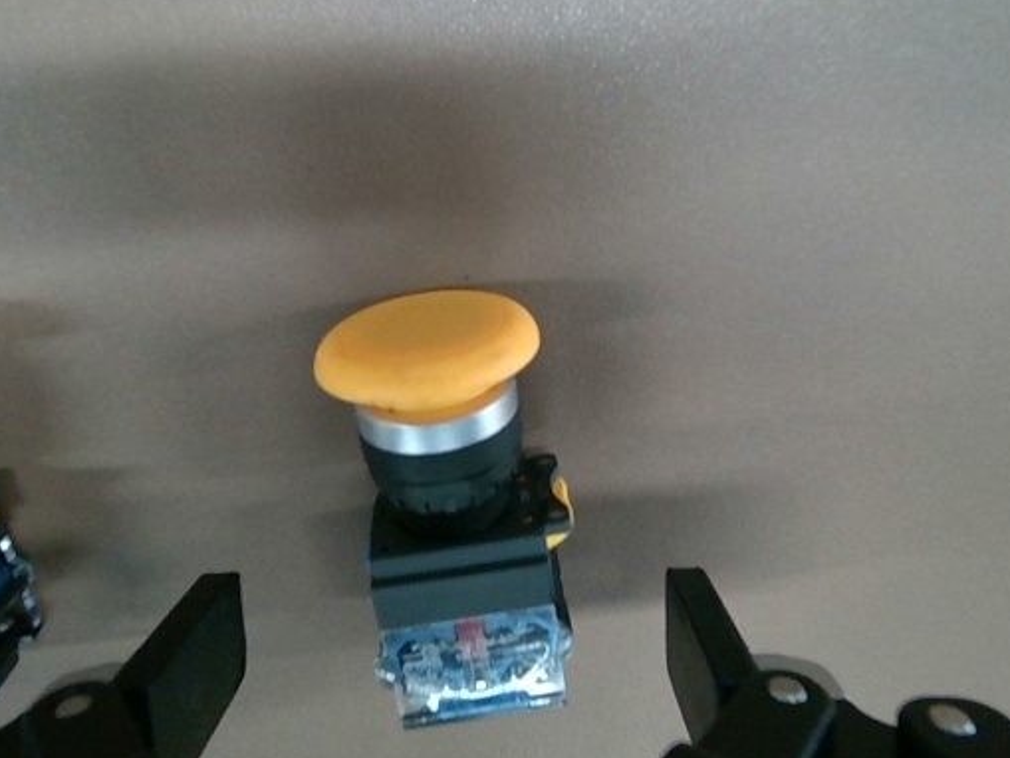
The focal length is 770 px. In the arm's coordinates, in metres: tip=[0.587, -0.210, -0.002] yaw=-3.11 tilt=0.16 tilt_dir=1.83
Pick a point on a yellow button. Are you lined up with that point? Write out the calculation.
Yellow button: at (437, 465)
Spot straight below the gripper: (454, 588)
Error right in the image ~ -0.002 m
Error up in the image ~ 0.038 m
Image right, in the arm's axes = (cos(yaw), sin(yaw)) = (cos(-3.11), sin(-3.11)) = (-1.000, -0.032)
Image up, in the arm's axes = (-sin(yaw), cos(yaw)) = (0.032, -1.000)
Move = error right * image right + error up * image up = -0.002 * (-1.000, -0.032) + 0.038 * (0.032, -1.000) = (0.003, -0.038) m
Target = tip + move = (0.587, -0.210) + (0.003, -0.038) = (0.590, -0.248) m
Length of the move = sqrt(0.003**2 + (-0.038)**2) = 0.038 m
Lined up (within 0.02 m)? 0.038 >= 0.02, so no
